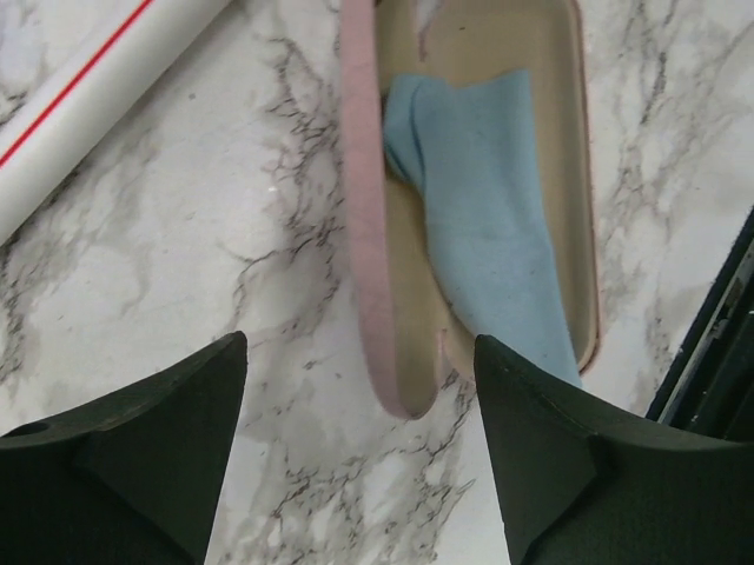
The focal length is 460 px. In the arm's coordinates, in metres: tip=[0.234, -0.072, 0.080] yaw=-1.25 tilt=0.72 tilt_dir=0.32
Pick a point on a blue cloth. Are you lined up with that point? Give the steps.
Blue cloth: at (462, 144)
Where the gripper would land if lowered straight down: (366, 306)
Offset right in the image ≈ 0.038 m
Offset up in the image ≈ 0.069 m
Image right, in the arm's axes = (cos(yaw), sin(yaw)) = (cos(-1.25), sin(-1.25)) = (0.315, -0.949)
Image up, in the arm's axes = (-sin(yaw), cos(yaw)) = (0.949, 0.315)
Move = offset right × image right + offset up × image up = 0.038 × (0.315, -0.949) + 0.069 × (0.949, 0.315) = (0.077, -0.014) m
Goal = tip + move = (0.234, -0.072) + (0.077, -0.014) = (0.311, -0.086) m
Length of the move = √(0.077² + (-0.014)²) = 0.078 m
Lined up (within 0.02 m)? 0.078 ≥ 0.02, so no
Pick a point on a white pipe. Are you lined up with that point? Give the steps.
White pipe: at (79, 102)
Where the gripper would land if lowered straight down: (366, 306)
Offset right in the image ≈ -0.105 m
Offset up in the image ≈ 0.083 m
Image right, in the arm's axes = (cos(yaw), sin(yaw)) = (cos(-1.25), sin(-1.25)) = (0.315, -0.949)
Image up, in the arm's axes = (-sin(yaw), cos(yaw)) = (0.949, 0.315)
Move = offset right × image right + offset up × image up = -0.105 × (0.315, -0.949) + 0.083 × (0.949, 0.315) = (0.046, 0.126) m
Goal = tip + move = (0.234, -0.072) + (0.046, 0.126) = (0.280, 0.054) m
Length of the move = √(0.046² + 0.126²) = 0.134 m
Lined up (within 0.02 m)? 0.134 ≥ 0.02, so no
